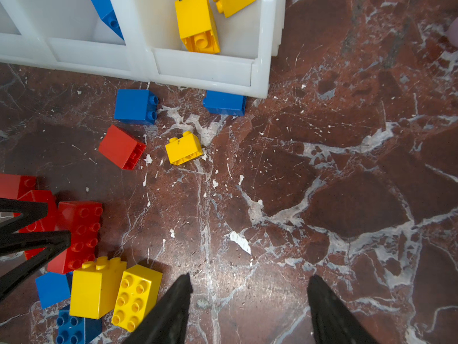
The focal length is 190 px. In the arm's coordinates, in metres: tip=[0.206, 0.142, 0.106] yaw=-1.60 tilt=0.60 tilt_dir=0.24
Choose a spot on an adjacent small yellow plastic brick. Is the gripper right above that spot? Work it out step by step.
Adjacent small yellow plastic brick: at (96, 280)
Going straight down, the gripper lands at: (263, 238)
Offset right in the picture ≈ -0.155 m
Offset up in the picture ≈ -0.034 m
Picture right, in the arm's axes = (cos(yaw), sin(yaw)) = (cos(-1.60), sin(-1.60)) = (-0.029, -1.000)
Picture up, in the arm's axes = (-sin(yaw), cos(yaw)) = (1.000, -0.029)
Move = offset right × picture right + offset up × picture up = -0.155 × (-0.029, -1.000) + (-0.034) × (1.000, -0.029) = (-0.030, 0.156) m
New position = tip + move = (0.206, 0.142) + (-0.030, 0.156) = (0.176, 0.298) m
Distance to move = √((-0.030)² + 0.156²) = 0.159 m
Lined up (within 0.02 m)? 0.159 ≥ 0.02, so no
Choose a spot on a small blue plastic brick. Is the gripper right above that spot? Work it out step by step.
Small blue plastic brick: at (220, 103)
Going straight down, the gripper lands at: (263, 238)
Offset right in the picture ≈ -0.040 m
Offset up in the picture ≈ 0.126 m
Picture right, in the arm's axes = (cos(yaw), sin(yaw)) = (cos(-1.60), sin(-1.60)) = (-0.029, -1.000)
Picture up, in the arm's axes = (-sin(yaw), cos(yaw)) = (1.000, -0.029)
Move = offset right × picture right + offset up × picture up = -0.040 × (-0.029, -1.000) + 0.126 × (1.000, -0.029) = (0.127, 0.036) m
New position = tip + move = (0.206, 0.142) + (0.127, 0.036) = (0.333, 0.178) m
Distance to move = √(0.127² + 0.036²) = 0.132 m
Lined up (within 0.02 m)? 0.132 ≥ 0.02, so no
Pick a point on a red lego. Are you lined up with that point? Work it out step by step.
Red lego: at (123, 149)
Going straight down, the gripper lands at: (263, 238)
Offset right in the picture ≈ -0.147 m
Offset up in the picture ≈ 0.086 m
Picture right, in the arm's axes = (cos(yaw), sin(yaw)) = (cos(-1.60), sin(-1.60)) = (-0.029, -1.000)
Picture up, in the arm's axes = (-sin(yaw), cos(yaw)) = (1.000, -0.029)
Move = offset right × picture right + offset up × picture up = -0.147 × (-0.029, -1.000) + 0.086 × (1.000, -0.029) = (0.090, 0.145) m
New position = tip + move = (0.206, 0.142) + (0.090, 0.145) = (0.296, 0.287) m
Distance to move = √(0.090² + 0.145²) = 0.171 m
Lined up (within 0.02 m)? 0.171 ≥ 0.02, so no
